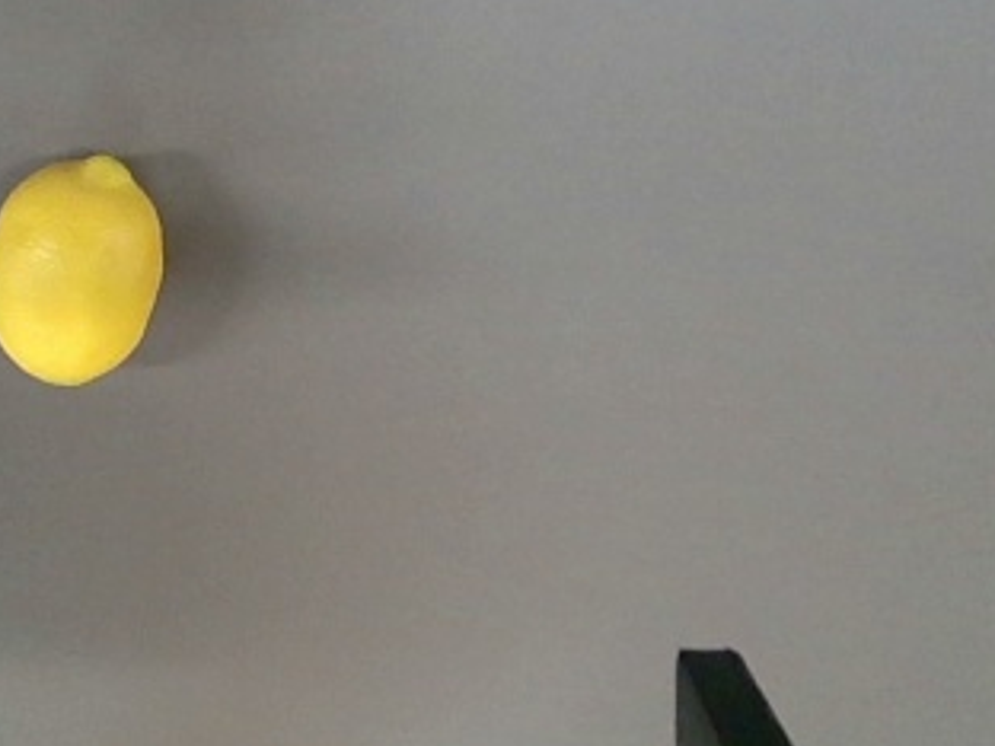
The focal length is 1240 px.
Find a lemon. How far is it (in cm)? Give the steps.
Pixel: (78, 259)
Endpoints: (71, 160), (71, 384)
Apparent size = 384 − 160 = 224 px
True size ≈ 8.5 cm
Depth = focal length × true size / apparent size = 1240 × 8.5 / 224 = 47.1 cm
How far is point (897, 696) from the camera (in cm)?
56.5
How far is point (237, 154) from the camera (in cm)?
49.1
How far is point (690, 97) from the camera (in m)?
0.484
